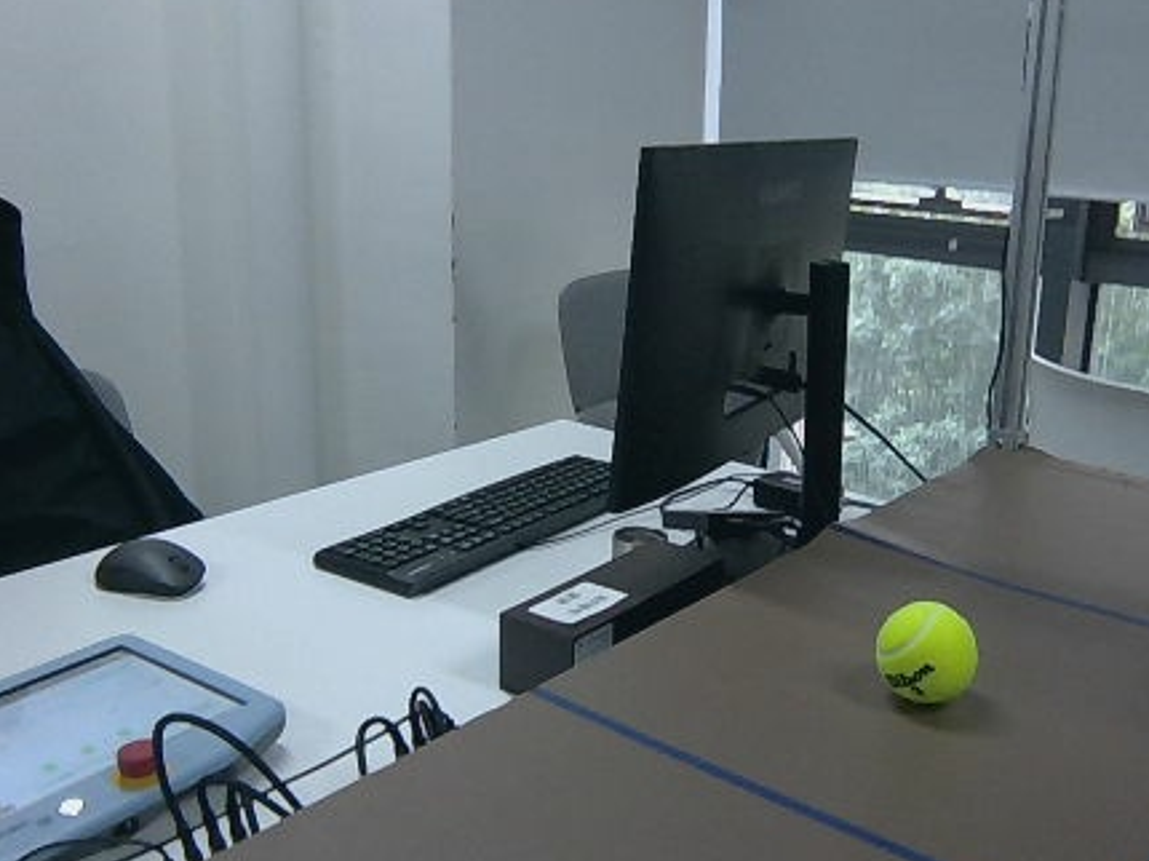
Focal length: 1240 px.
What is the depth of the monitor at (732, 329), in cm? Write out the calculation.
Actual span ≈ 31.4 cm
Opposite edges: (726, 462), (742, 144)
Span in pixels = sqrt((742 - 726)^2 + (462 - 144)^2) = 318 px
Distance = focal length * actual span / span in pixels = 1240 * 31.4 / 318 = 122.4 cm
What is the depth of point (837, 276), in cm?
122.6
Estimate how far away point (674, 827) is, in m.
0.690
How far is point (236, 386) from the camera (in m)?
2.627
